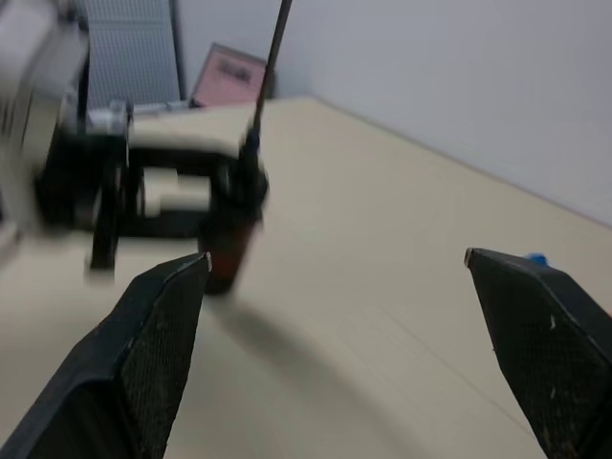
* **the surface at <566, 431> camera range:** 6.4 centimeters
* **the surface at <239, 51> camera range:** 99.0 centimeters
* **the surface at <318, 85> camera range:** 85.5 centimeters
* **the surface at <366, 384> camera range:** 27.7 centimeters
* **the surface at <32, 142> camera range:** 13.2 centimeters
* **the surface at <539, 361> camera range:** 7.1 centimeters
